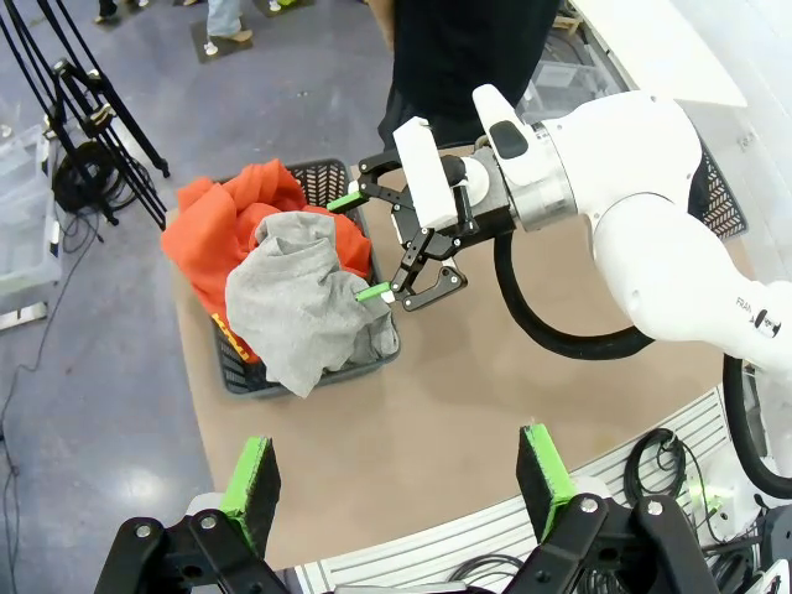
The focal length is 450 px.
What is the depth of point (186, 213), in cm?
50.7
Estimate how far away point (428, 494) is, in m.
0.605
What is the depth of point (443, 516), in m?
0.596
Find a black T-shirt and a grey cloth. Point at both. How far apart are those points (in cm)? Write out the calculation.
Black T-shirt: pixel (458, 46), depth: about 76.7 cm
Grey cloth: pixel (292, 308), depth: about 44.2 cm
Difference in the image plane: about 54.6 cm
Depth difference = 76.7 - 44.2 = 32.5 cm
Straight-line distance = sqrt(difference in the image plane^2 + depth difference^2) = sqrt(54.6^2 + 32.5^2) = 63.5 cm
